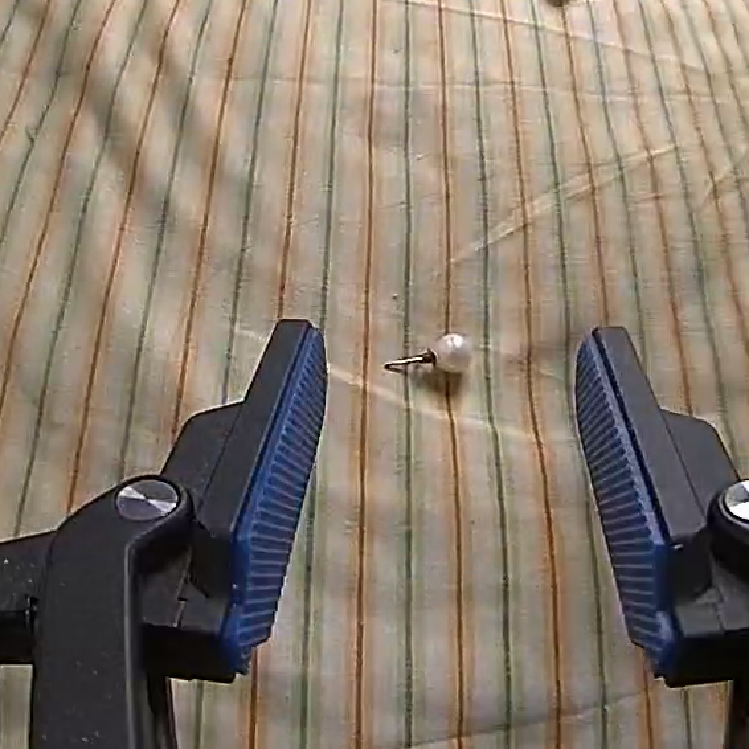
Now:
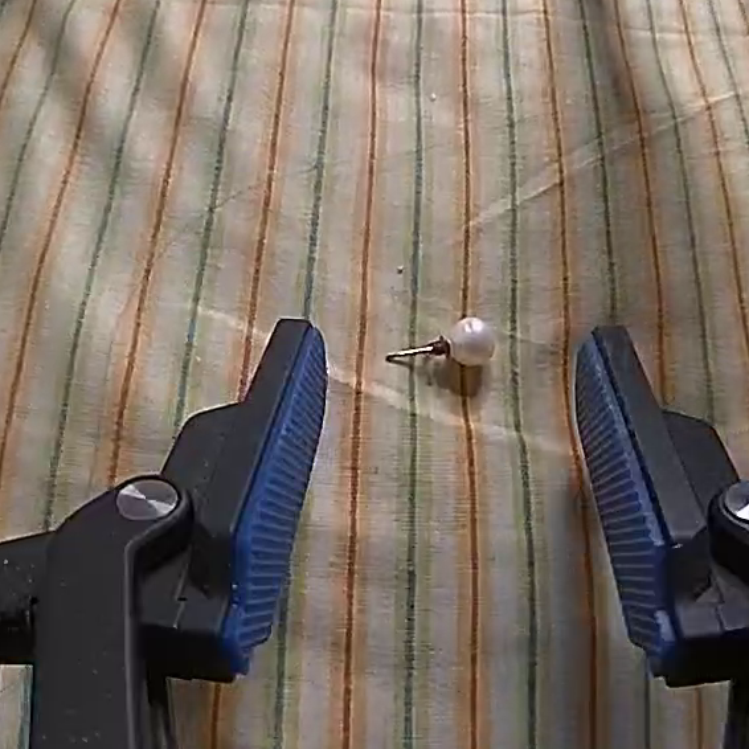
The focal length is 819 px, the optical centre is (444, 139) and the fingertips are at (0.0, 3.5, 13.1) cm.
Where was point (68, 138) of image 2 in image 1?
[122, 193]
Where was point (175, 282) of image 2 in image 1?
[216, 308]
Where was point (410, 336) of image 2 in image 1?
[404, 349]
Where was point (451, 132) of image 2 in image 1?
[434, 186]
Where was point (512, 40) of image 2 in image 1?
[484, 107]
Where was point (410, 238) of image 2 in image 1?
[403, 272]
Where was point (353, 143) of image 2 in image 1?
[356, 196]
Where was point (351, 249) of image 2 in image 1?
[355, 281]
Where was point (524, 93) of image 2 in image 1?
[494, 152]
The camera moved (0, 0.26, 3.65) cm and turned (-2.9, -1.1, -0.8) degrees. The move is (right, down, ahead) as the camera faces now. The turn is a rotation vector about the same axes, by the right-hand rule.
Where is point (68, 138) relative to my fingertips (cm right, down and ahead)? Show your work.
In image 1: (122, 193)
Lens distortion: too large to triangulate
Depth by eye: about 13.9 cm
Right of the camera: about -6.9 cm
Down from the camera: about 0.0 cm
Offset = (right, down, depth) - fingertips = (-6.9, 0.0, 13.9) - (0.0, 3.5, 13.1) = (-6.9, -3.5, 0.8) cm
Between the fingers? no
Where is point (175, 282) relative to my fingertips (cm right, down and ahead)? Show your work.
In image 1: (216, 308)
Lens distortion: small
Corrected for the turn = (216, 308) rotated by (2.9, 1.1, 0.8) degrees = (233, 261)
Parallax in x = 233 - 175 = 58 px
Pixels from centre = 233 - 444 = -211 px
Depth = (focal length * move right - pixels from centre * move ahead) / parallax = (819 * 0 - (-211) * 3.65) / 58 = (0 - (-770.15)) / 58 = 770.15 / 58 = 13.3 cm
Right of the camera: about -4.6 cm
Down from the camera: about 2.5 cm
Offset = (right, down, depth) - fingertips = (-4.6, 2.5, 13.3) - (0.0, 3.5, 13.1) = (-4.6, -1.0, 0.2) cm
Between the fingers? maybe
